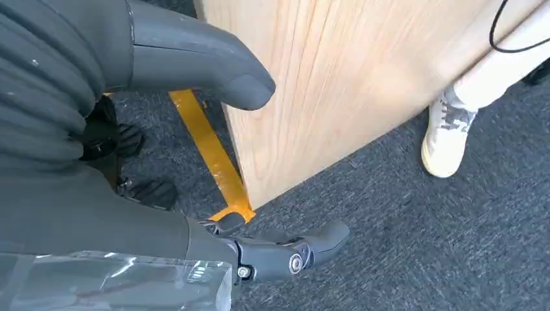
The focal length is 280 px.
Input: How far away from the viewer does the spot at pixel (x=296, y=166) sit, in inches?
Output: Approximately 22.2 in.
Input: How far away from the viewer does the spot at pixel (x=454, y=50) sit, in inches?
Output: Approximately 18.3 in.
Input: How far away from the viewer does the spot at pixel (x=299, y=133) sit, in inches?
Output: Approximately 15.8 in.
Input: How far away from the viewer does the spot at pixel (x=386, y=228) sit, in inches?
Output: Approximately 29.0 in.
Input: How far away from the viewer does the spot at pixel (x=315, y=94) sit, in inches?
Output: Approximately 12.3 in.
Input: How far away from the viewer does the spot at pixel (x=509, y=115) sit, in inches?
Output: Approximately 34.3 in.
